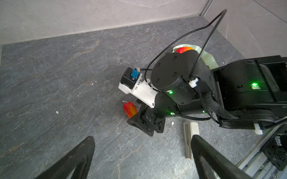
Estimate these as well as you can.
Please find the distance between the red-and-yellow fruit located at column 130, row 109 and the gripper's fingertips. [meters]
Right now, the red-and-yellow fruit located at column 130, row 109 is 0.226 meters from the gripper tips.
